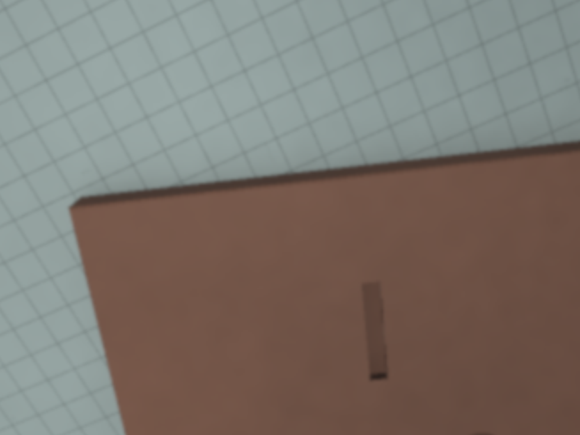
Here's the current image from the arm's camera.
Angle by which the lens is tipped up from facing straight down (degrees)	18
